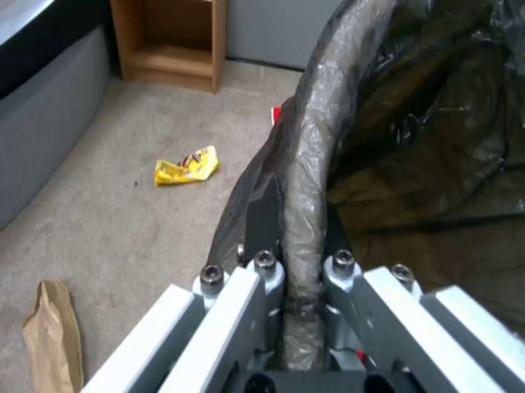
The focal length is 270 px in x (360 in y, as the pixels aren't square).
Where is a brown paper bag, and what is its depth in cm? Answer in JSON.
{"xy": [52, 333], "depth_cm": 43.0}
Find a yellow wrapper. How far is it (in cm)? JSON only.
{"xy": [186, 165], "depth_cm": 78.5}
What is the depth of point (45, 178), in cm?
69.3
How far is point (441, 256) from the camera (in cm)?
23.3
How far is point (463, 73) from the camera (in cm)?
18.3
